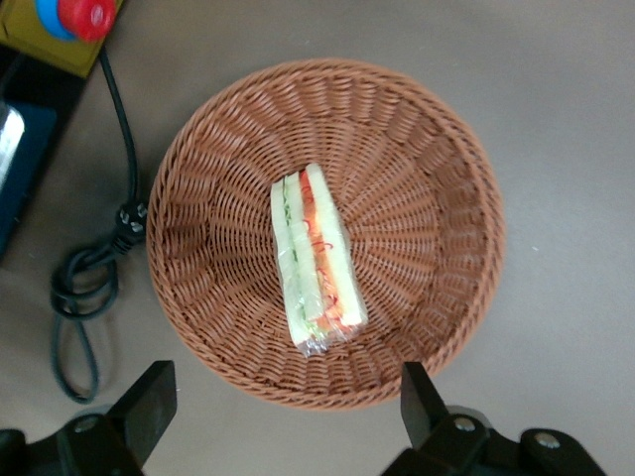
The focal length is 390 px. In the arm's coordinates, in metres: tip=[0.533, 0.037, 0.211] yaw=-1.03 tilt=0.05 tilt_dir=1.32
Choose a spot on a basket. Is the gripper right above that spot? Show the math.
Basket: at (437, 159)
Going straight down, the gripper lands at: (306, 304)
Error right in the image: about 0.106 m
Error up in the image: about 0.101 m
Image right, in the arm's axes = (cos(yaw), sin(yaw)) = (cos(-1.03), sin(-1.03)) = (0.515, -0.857)
Image up, in the arm's axes = (-sin(yaw), cos(yaw)) = (0.857, 0.515)
Move = error right * image right + error up * image up = 0.106 * (0.515, -0.857) + 0.101 * (0.857, 0.515) = (0.141, -0.039) m
Target = tip + move = (0.533, 0.037) + (0.141, -0.039) = (0.674, -0.002) m
Length of the move = sqrt(0.141^2 + (-0.039)^2) = 0.146 m
Lined up (within 0.02 m)? 0.146 >= 0.02, so no
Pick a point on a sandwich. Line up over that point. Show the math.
Sandwich: at (316, 263)
Going straight down, the gripper lands at: (306, 304)
Error right in the image: about 0.006 m
Error up in the image: about 0.023 m
Image right, in the arm's axes = (cos(yaw), sin(yaw)) = (cos(-1.03), sin(-1.03)) = (0.515, -0.857)
Image up, in the arm's axes = (-sin(yaw), cos(yaw)) = (0.857, 0.515)
Move = error right * image right + error up * image up = 0.006 * (0.515, -0.857) + 0.023 * (0.857, 0.515) = (0.023, 0.007) m
Target = tip + move = (0.533, 0.037) + (0.023, 0.007) = (0.556, 0.044) m
Length of the move = sqrt(0.023^2 + 0.007^2) = 0.024 m
Lined up already (within 0.02 m)? 0.024 >= 0.02, so no
